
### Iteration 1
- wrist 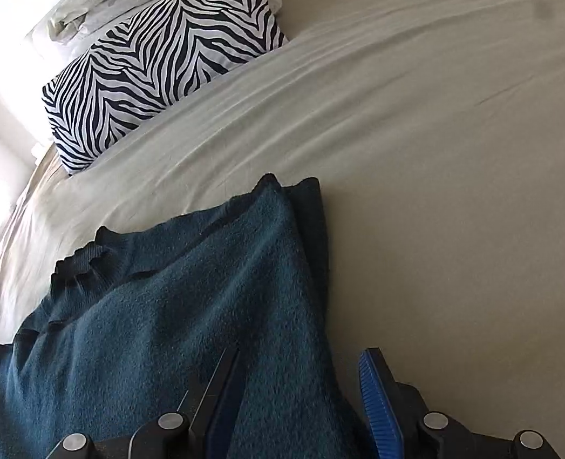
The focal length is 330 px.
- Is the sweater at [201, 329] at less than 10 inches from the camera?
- Yes
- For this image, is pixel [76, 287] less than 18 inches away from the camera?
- Yes
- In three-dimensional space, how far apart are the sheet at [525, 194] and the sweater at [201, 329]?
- 7.2 inches

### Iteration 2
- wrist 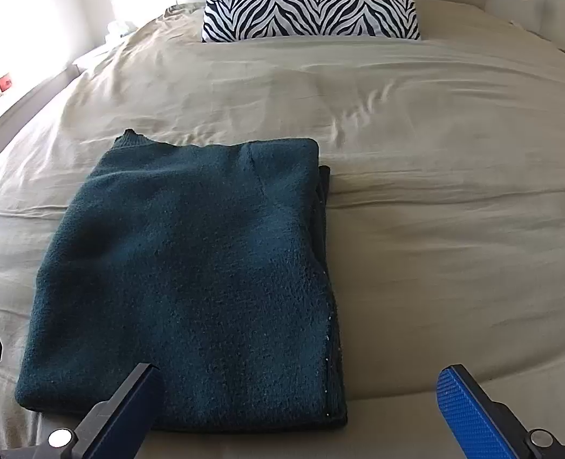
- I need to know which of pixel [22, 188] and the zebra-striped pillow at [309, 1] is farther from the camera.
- The zebra-striped pillow at [309, 1]
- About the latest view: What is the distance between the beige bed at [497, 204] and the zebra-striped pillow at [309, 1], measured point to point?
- 27.7 inches
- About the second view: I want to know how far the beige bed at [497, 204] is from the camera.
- 11.4 inches
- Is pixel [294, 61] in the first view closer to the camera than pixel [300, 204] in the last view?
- No
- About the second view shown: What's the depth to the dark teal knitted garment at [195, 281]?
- 8.5 inches
